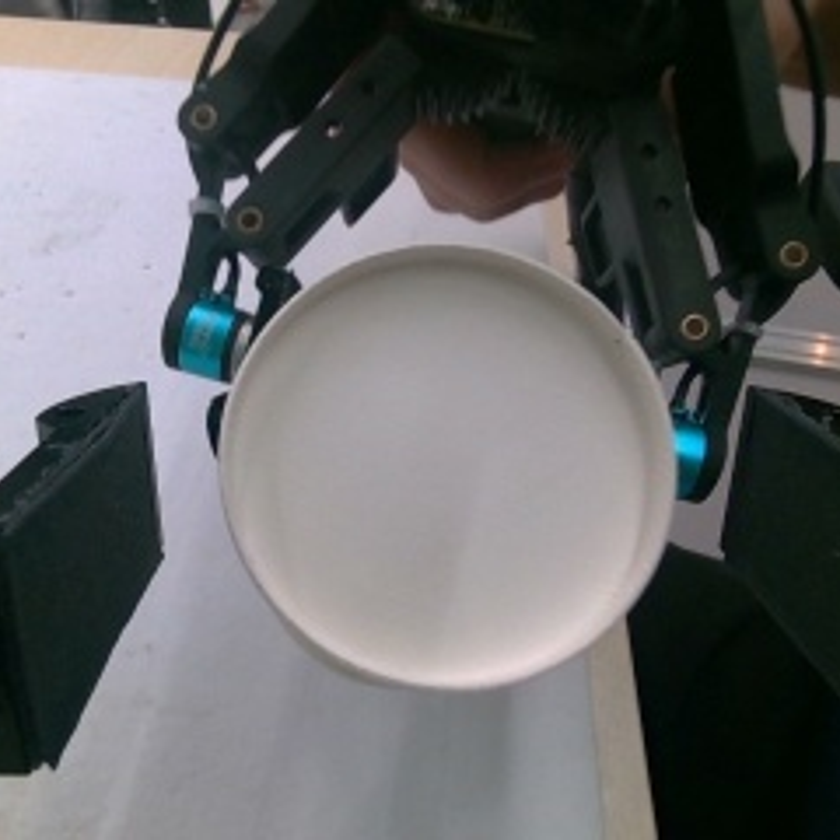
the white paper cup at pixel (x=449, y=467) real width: 2.0in
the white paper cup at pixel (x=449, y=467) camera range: 3.5in
